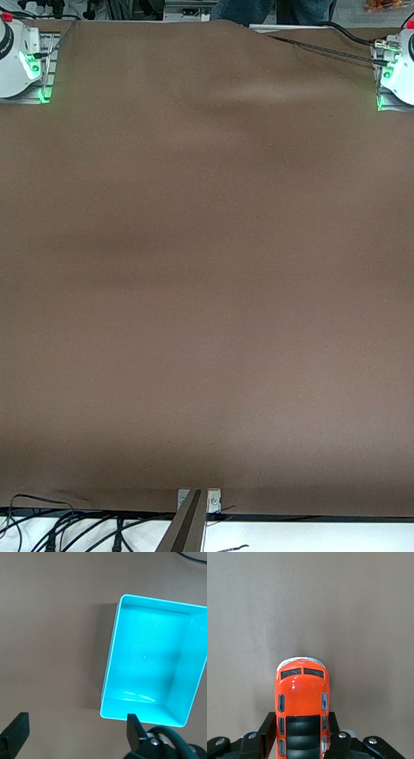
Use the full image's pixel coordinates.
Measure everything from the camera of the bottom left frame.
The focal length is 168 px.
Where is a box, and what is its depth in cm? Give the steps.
Location: (110, 660)
Edges: (108, 654), (203, 670)
Size in pixels = sqrt((203 - 108)**2 + (670 - 654)**2) = 96 px
Physical size ~ 25.0 cm
Depth = focal length * physical size / size in pixels = 168 * 25.0 / 96 = 43.8 cm
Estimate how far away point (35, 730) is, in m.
0.573
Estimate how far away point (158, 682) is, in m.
0.536
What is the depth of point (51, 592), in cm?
47.3
